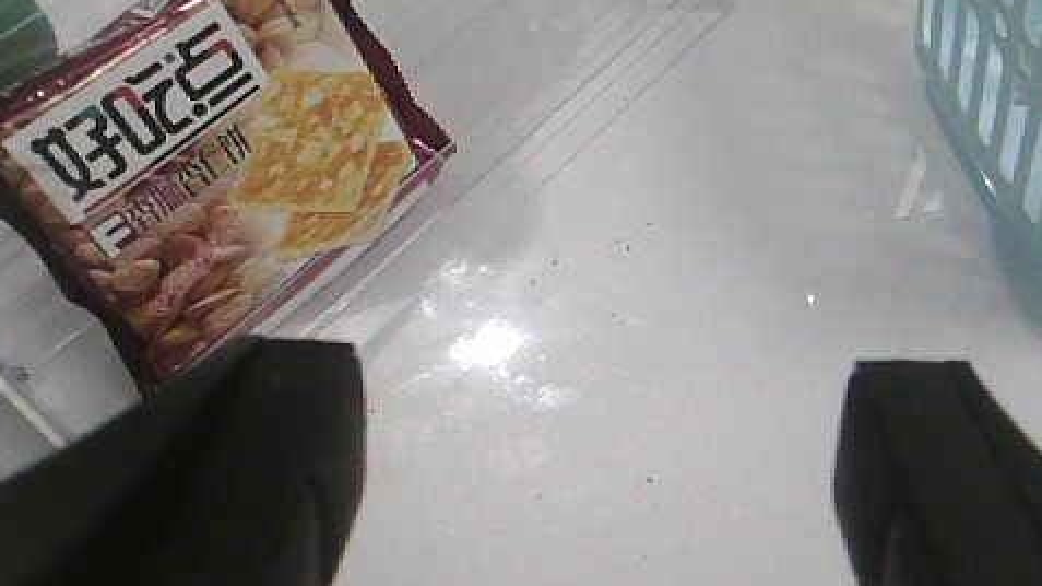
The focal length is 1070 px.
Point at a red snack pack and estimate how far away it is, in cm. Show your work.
Pixel: (234, 136)
Edge pixels: (49, 263), (378, 44)
Span in the image = √((378 - 49)² + (263 - 44)²) = 395 px
True span ≈ 13.7 cm
Depth = focal length · true span / span in the image = 1070 · 13.7 / 395 = 37.1 cm
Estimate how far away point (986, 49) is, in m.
0.389
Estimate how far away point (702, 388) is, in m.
0.392
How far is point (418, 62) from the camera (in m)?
0.512
